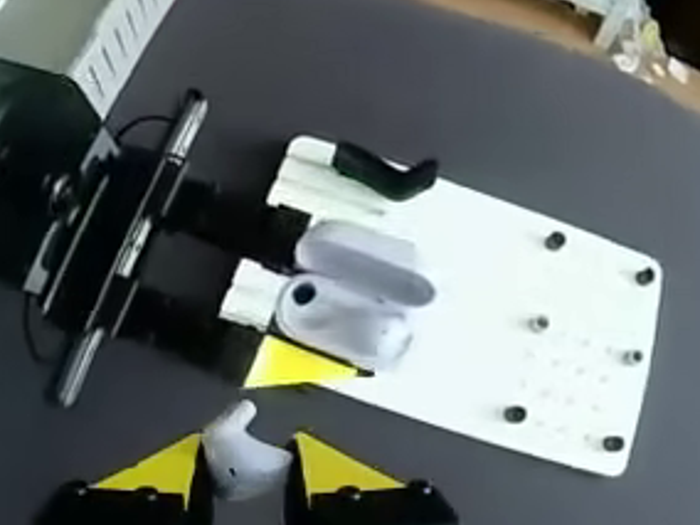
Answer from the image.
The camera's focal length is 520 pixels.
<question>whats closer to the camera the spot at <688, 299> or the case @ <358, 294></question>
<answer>the case @ <358, 294></answer>
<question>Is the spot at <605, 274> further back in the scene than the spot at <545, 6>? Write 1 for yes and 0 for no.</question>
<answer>0</answer>
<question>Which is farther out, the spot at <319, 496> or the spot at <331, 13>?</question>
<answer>the spot at <331, 13></answer>
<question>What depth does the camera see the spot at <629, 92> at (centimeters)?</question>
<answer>40.6 cm</answer>
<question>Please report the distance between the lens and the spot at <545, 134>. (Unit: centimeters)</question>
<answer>38.2 cm</answer>
